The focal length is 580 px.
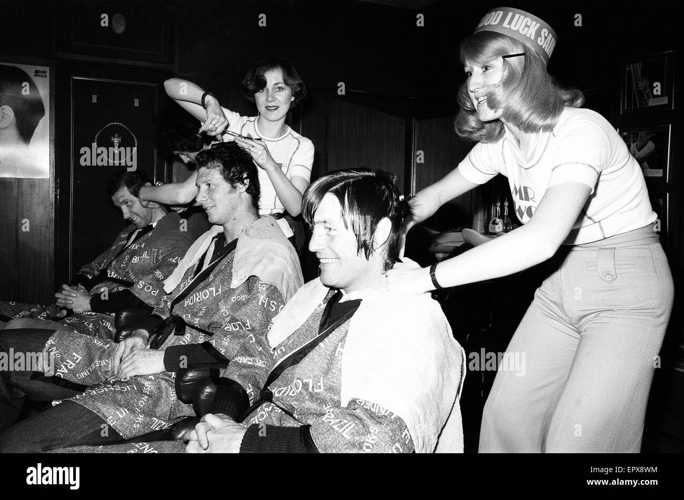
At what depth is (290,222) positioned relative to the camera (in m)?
2.71

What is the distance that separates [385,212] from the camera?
4.93 ft

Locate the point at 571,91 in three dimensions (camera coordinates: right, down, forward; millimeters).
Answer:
(609, -421, 1531)

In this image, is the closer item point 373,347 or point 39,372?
point 373,347

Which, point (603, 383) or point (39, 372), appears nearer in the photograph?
point (603, 383)

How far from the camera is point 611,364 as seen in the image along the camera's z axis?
1400 mm

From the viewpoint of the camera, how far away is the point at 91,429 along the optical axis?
156cm

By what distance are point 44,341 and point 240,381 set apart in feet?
3.10

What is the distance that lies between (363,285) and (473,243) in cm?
160

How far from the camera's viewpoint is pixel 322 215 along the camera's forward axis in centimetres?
150

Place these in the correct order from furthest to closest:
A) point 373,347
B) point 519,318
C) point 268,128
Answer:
1. point 519,318
2. point 268,128
3. point 373,347

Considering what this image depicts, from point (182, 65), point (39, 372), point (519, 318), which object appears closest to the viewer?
point (39, 372)

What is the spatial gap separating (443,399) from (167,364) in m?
0.91

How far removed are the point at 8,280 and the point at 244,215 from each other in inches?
118

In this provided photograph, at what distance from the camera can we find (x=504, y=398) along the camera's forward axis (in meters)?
1.60

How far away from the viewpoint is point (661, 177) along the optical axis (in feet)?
11.6

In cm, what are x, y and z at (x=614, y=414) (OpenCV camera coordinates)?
(66, 40, 139)

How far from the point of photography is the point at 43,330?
7.08 ft

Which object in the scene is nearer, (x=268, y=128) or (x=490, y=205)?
(x=268, y=128)

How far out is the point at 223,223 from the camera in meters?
2.33

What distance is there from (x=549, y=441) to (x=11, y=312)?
254 centimetres
